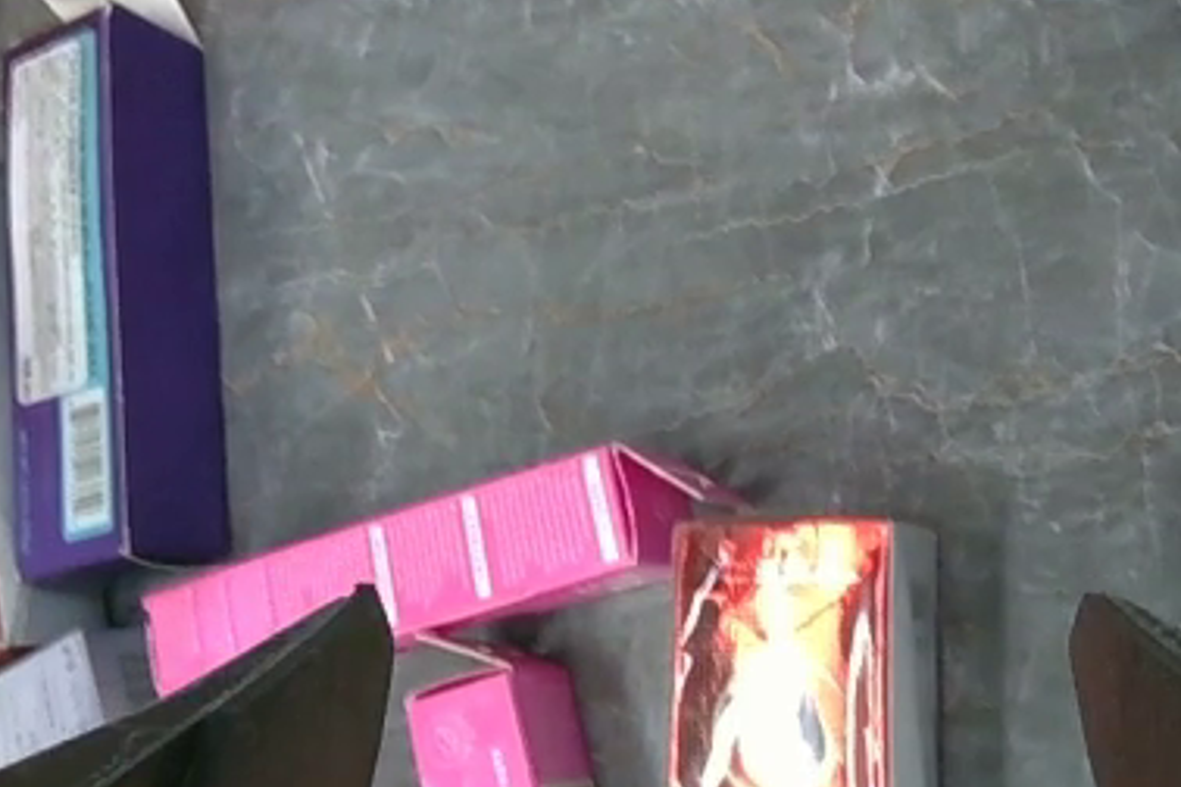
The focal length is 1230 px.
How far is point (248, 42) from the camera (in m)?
0.42
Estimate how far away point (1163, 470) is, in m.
0.29
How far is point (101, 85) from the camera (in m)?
0.39
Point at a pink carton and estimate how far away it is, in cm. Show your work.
Pixel: (573, 529)
Edges: (421, 504), (453, 625)
Apparent size = √((453 − 421)² + (625 − 504)²) = 125 px
Physical size ≈ 3.3 cm
Depth = focal length × physical size / apparent size = 1230 × 3.3 / 125 = 32.5 cm
